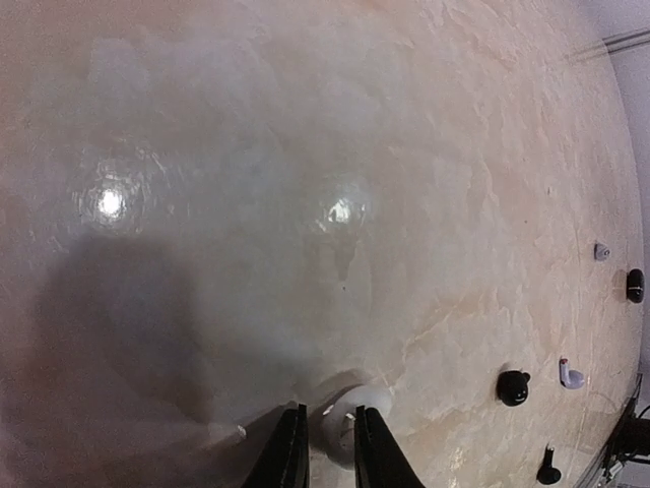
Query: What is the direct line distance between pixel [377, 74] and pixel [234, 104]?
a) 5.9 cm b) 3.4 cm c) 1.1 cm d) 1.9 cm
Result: a
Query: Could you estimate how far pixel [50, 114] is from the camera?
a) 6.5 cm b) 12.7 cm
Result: a
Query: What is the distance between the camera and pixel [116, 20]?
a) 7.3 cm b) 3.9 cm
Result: a
